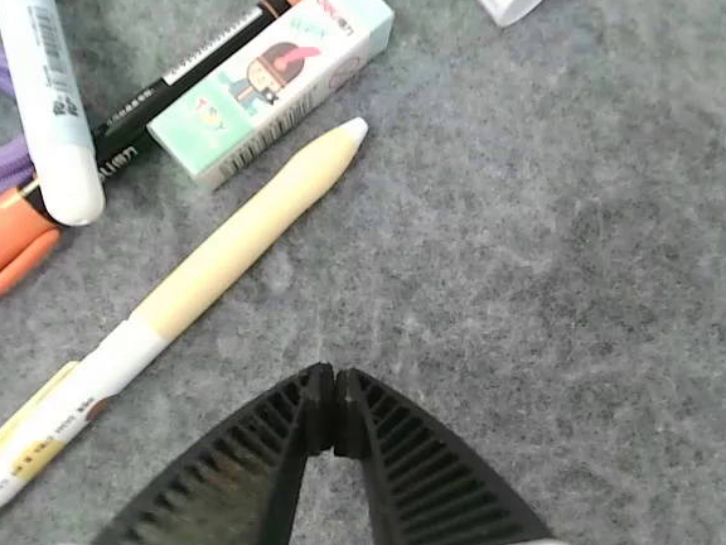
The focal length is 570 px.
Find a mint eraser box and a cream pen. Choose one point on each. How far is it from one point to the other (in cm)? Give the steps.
Mint eraser box: pixel (275, 75), depth ≈ 12.8 cm
Cream pen: pixel (224, 256), depth ≈ 12.9 cm
Offset across the image ≈ 4.2 cm
Depth offset = 12.9 - 12.8 = 0.1 cm
Total distance = √(offset across the image² + depth offset²) = √(4.2² + 0.1²) = 4.2 cm
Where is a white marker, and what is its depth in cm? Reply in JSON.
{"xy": [48, 112], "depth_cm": 12.0}
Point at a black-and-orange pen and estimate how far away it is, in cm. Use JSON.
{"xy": [187, 68], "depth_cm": 13.2}
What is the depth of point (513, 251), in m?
0.14
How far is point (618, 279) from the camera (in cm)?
14.2
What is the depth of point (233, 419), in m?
0.11
